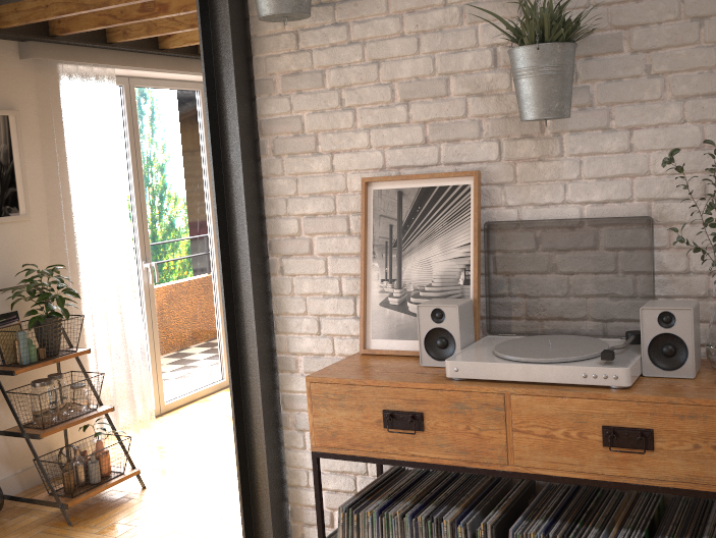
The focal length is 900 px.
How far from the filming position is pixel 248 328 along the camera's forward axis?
3303 mm

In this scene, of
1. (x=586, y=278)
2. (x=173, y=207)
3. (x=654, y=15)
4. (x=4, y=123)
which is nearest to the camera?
(x=654, y=15)

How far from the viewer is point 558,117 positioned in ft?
8.16

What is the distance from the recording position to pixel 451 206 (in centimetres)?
285

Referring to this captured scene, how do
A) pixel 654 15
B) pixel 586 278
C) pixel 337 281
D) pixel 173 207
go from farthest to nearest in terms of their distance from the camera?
pixel 173 207, pixel 337 281, pixel 586 278, pixel 654 15

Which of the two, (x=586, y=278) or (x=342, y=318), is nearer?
(x=586, y=278)

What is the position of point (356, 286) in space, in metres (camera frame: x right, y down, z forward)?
(0.00, 0.06, 3.11)

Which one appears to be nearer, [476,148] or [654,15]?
[654,15]

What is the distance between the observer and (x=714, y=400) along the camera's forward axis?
2170 millimetres

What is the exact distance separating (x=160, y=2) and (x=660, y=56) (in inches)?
107

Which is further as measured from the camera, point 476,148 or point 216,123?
point 216,123

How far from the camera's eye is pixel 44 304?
460 cm

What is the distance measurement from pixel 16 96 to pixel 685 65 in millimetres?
3546

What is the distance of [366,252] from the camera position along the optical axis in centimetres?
298

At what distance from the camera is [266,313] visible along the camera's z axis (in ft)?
10.8

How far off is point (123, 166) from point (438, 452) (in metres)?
3.88

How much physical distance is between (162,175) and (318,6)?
3.33m

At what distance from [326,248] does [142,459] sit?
259 centimetres

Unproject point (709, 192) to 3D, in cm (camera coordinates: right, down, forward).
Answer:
(99, -22, 254)

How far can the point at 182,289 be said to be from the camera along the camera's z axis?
631 centimetres

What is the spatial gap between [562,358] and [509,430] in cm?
24

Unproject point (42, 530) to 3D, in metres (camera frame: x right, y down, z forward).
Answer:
(-1.47, 1.21, 4.21)

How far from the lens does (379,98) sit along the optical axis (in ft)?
9.76
